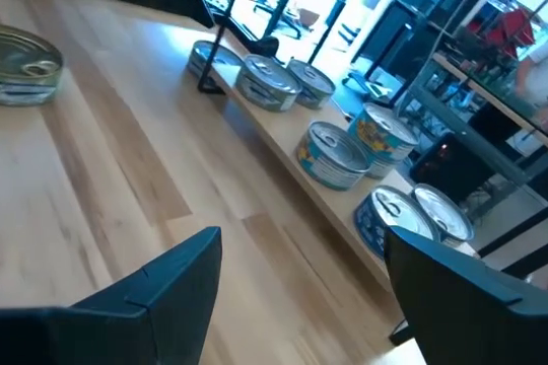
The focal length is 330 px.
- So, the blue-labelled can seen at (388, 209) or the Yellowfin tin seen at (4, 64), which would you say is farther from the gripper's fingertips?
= Yellowfin tin
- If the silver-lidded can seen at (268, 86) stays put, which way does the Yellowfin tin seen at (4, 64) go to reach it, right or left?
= right
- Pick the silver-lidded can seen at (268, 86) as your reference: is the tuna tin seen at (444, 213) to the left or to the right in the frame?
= right
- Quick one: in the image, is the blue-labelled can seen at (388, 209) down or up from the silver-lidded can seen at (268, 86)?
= down
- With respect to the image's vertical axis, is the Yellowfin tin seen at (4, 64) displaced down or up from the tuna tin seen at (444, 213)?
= up
